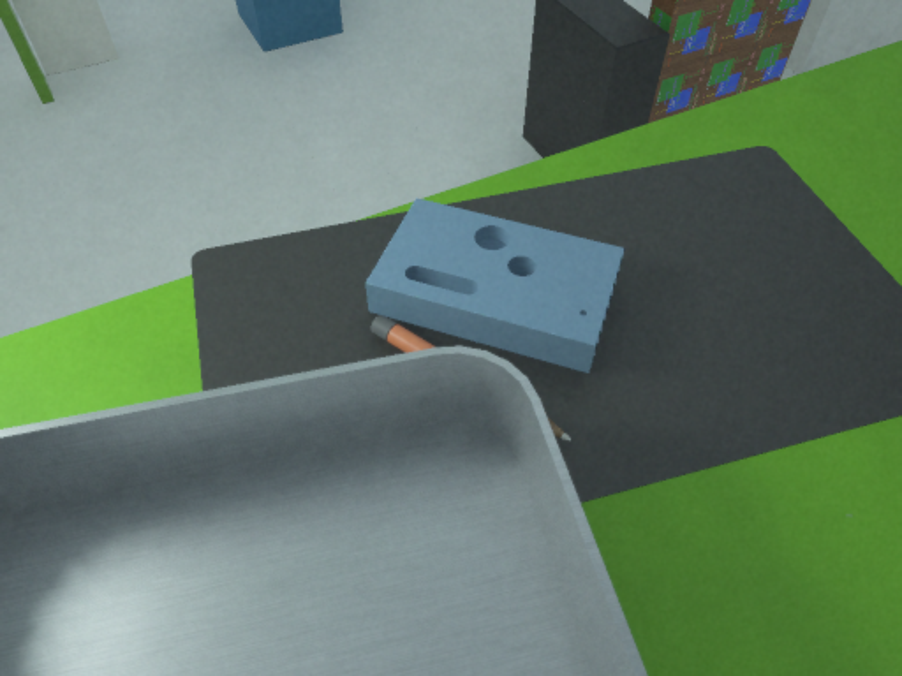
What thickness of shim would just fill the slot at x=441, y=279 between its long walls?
about 12 mm

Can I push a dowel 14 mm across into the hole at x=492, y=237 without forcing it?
yes

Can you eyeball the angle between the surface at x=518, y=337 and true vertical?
about 0°

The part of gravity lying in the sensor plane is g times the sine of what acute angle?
about 39°

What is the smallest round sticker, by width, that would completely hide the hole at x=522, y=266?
about 18 mm

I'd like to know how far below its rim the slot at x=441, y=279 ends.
about 14 mm

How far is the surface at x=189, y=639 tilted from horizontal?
about 0°

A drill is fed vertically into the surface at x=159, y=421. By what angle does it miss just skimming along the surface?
about 0°

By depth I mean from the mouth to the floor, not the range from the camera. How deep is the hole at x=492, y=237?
about 11 mm

